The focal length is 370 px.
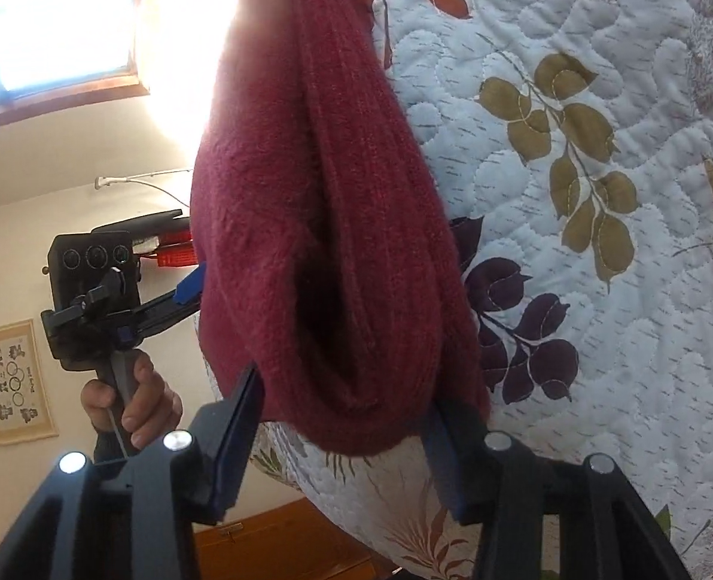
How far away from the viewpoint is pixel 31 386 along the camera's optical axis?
179.5 cm

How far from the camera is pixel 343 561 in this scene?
7.811 ft

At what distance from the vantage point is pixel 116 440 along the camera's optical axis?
0.265m

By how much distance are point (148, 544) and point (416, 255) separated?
0.322ft

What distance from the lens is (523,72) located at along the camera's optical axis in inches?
4.77

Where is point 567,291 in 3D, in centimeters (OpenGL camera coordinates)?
(8.4, -0.1, -12.9)

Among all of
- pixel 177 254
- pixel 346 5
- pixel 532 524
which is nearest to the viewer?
pixel 532 524

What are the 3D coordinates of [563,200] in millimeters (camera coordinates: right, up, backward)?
(82, 35, -125)

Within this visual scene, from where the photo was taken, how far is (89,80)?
5.117 feet

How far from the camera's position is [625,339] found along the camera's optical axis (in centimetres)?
11.8

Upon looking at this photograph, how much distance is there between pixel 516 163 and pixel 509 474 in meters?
0.112

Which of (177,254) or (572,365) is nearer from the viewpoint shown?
(572,365)

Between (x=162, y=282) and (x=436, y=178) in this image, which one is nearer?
(x=436, y=178)

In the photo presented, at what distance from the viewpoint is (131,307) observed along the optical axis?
286mm

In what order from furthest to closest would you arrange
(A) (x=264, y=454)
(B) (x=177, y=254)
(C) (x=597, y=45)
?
1. (B) (x=177, y=254)
2. (A) (x=264, y=454)
3. (C) (x=597, y=45)

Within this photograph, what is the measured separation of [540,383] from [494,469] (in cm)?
7.9

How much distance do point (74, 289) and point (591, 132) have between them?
0.356 m

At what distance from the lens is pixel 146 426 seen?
0.264 metres

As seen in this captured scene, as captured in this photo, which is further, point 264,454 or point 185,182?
point 185,182

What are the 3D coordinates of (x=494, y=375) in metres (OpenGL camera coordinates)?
(0.059, -0.036, -0.146)

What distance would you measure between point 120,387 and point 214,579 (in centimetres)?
273.8

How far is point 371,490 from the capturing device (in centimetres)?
21.4

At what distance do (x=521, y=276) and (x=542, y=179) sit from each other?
39 mm
